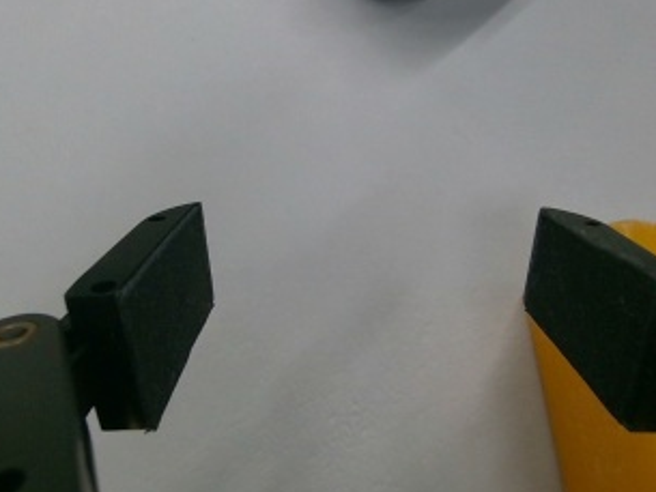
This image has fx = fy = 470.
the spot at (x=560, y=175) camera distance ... 21 cm
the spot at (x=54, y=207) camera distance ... 20 cm
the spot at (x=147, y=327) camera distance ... 8 cm
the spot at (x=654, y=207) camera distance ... 20 cm
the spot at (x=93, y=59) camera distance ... 24 cm
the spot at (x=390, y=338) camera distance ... 18 cm
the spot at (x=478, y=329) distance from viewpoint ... 18 cm
